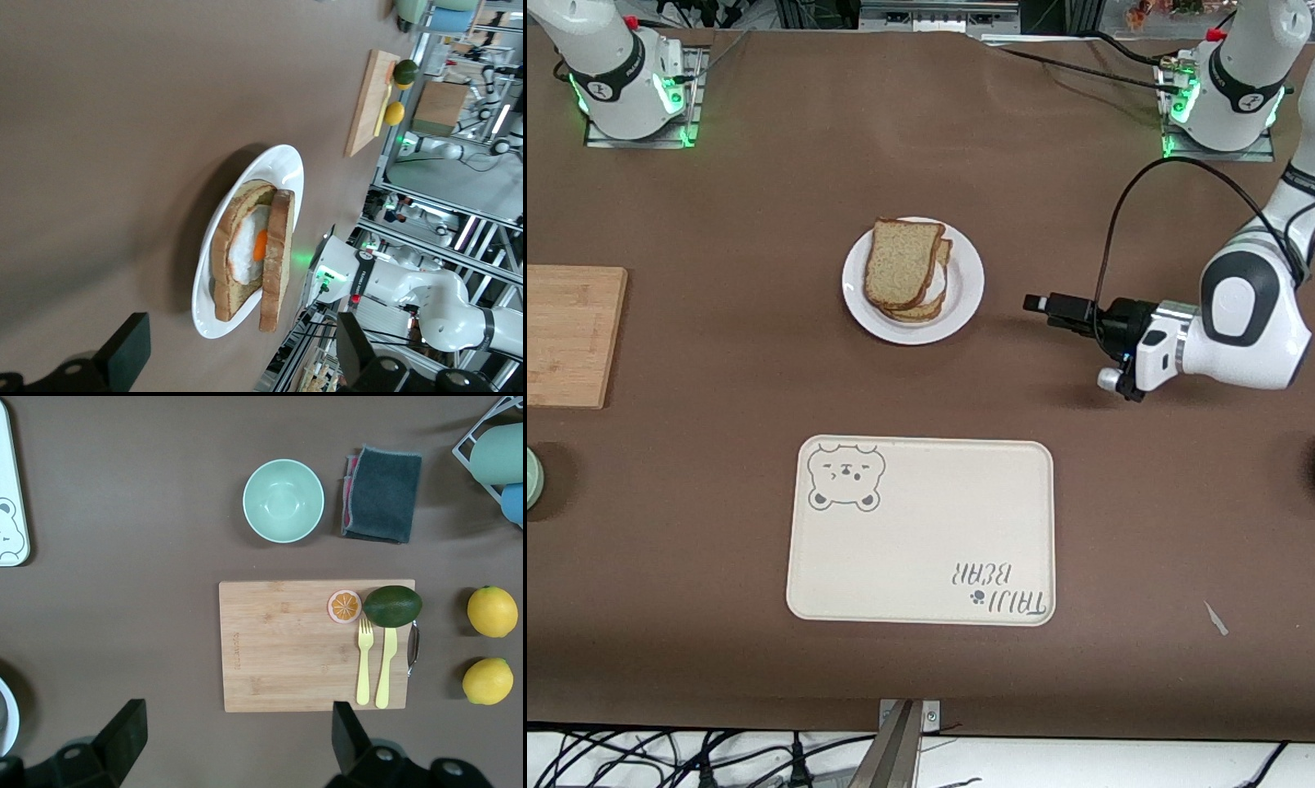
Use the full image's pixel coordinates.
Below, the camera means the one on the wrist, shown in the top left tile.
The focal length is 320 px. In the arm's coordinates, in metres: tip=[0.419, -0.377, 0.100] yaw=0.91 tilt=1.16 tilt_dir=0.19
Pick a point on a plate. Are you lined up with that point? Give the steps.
Plate: at (282, 168)
Where the gripper would land if it went straight down: (107, 243)
Gap right in the image ≈ 0.200 m
Gap up in the image ≈ -0.062 m, after correcting for the viewing angle (in raw pixels, the point is above the landing spot)
Image right, in the arm's axes = (cos(yaw), sin(yaw)) = (cos(0.91), sin(0.91)) = (0.614, 0.790)
Image up, in the arm's axes = (-sin(yaw), cos(yaw)) = (-0.790, 0.614)
Move = gap right · image right + gap up · image up = 0.200 · (0.614, 0.790) + (-0.062) · (-0.790, 0.614) = (0.172, 0.120) m
Target = tip + move = (0.419, -0.377) + (0.172, 0.120) = (0.591, -0.257) m
Distance to move = √(0.172² + 0.120²) = 0.210 m
Lined up (within 0.02 m)? 0.210 ≥ 0.02, so no
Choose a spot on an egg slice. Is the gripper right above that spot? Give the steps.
Egg slice: at (238, 258)
Where the gripper would land if it went straight down: (107, 243)
Gap right in the image ≈ 0.090 m
Gap up in the image ≈ -0.098 m
Image right, in the arm's axes = (cos(yaw), sin(yaw)) = (cos(0.91), sin(0.91)) = (0.614, 0.790)
Image up, in the arm's axes = (-sin(yaw), cos(yaw)) = (-0.790, 0.614)
Move = gap right · image right + gap up · image up = 0.090 · (0.614, 0.790) + (-0.098) · (-0.790, 0.614) = (0.133, 0.011) m
Target = tip + move = (0.419, -0.377) + (0.133, 0.011) = (0.552, -0.366) m
Distance to move = √(0.133² + 0.011²) = 0.133 m
Lined up (within 0.02 m)? 0.133 ≥ 0.02, so no
